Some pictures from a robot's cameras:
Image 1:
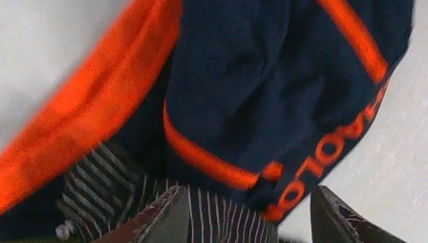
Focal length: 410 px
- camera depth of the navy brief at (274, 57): 22 centimeters
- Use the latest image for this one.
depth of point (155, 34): 23 centimeters
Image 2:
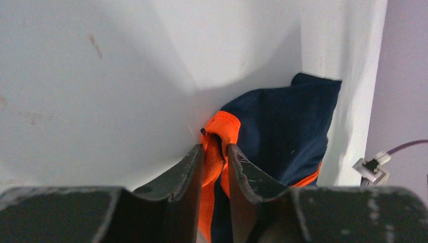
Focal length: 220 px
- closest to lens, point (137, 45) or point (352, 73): point (137, 45)
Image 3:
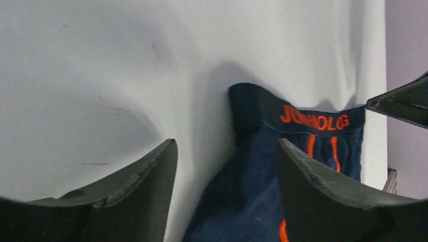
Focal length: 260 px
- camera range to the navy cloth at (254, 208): 20 centimeters
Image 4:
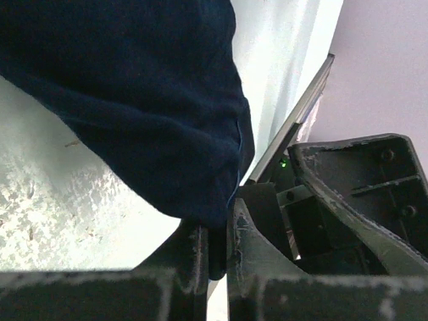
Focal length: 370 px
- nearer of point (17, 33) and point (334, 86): point (17, 33)
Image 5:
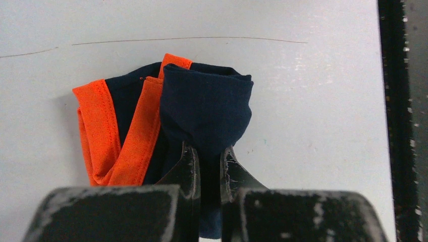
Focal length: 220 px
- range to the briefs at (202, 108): 12 centimeters
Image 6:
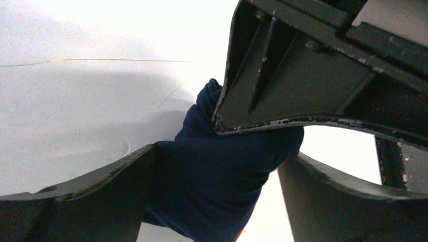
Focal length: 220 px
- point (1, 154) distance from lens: 12 centimeters
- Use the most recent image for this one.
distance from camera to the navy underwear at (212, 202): 12 centimeters
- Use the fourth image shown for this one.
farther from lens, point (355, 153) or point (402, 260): point (355, 153)
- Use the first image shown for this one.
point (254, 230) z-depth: 24 centimeters
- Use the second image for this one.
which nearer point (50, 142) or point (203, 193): point (50, 142)
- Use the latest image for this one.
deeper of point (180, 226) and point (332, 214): point (180, 226)
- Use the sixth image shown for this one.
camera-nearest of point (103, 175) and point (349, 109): point (349, 109)
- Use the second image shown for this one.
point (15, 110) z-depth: 8 centimeters
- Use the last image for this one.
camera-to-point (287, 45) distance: 9 centimeters
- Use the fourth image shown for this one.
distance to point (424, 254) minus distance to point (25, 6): 9 centimeters
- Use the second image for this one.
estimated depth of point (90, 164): 10 centimeters
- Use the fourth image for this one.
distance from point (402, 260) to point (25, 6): 16 centimeters
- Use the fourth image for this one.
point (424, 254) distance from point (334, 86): 64 centimeters
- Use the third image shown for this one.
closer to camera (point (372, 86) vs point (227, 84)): point (227, 84)
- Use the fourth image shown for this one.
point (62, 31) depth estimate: 10 centimeters
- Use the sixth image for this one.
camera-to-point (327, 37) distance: 7 centimeters
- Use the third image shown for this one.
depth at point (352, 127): 35 centimeters
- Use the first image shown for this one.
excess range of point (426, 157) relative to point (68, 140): 7 centimeters
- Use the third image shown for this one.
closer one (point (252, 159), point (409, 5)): point (252, 159)
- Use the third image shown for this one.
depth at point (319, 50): 28 centimeters
